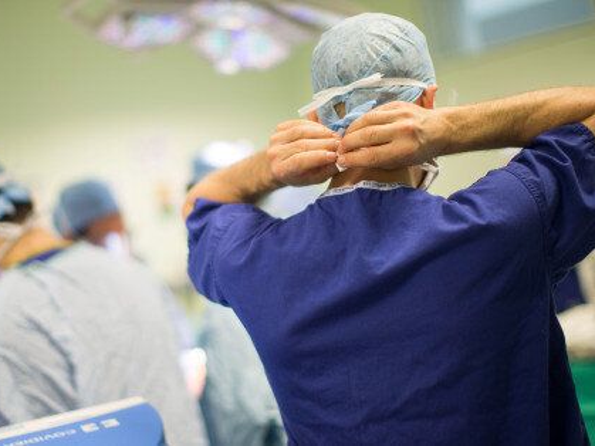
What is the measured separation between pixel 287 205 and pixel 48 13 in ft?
3.53

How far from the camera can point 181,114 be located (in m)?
2.78

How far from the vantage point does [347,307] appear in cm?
113

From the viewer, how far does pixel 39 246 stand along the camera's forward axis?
6.90 feet

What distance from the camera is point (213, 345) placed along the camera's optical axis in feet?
8.08

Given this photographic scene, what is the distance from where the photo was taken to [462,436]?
3.65ft

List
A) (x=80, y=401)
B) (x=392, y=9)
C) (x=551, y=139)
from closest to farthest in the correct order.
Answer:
(x=551, y=139), (x=80, y=401), (x=392, y=9)

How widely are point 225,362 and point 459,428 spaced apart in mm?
1422

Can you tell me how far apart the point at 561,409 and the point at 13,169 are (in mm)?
1726

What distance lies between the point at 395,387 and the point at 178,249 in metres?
1.68

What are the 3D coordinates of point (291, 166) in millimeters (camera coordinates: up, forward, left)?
(88, 1162, 9)

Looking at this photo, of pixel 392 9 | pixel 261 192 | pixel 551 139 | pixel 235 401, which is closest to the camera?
pixel 551 139

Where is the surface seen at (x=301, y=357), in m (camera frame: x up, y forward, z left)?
(-0.22, 1.19, -0.01)

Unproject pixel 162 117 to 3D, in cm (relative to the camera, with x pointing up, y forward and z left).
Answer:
(40, 274, 50)

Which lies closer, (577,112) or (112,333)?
(577,112)

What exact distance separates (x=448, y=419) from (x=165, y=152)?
6.14ft

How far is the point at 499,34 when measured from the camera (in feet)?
13.1

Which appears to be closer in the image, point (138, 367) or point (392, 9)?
point (138, 367)

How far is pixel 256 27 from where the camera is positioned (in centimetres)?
296

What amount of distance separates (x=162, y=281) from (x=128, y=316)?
359mm

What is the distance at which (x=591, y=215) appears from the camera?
1.08m

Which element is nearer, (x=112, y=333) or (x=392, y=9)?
(x=112, y=333)

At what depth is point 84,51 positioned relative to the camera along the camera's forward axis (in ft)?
8.22
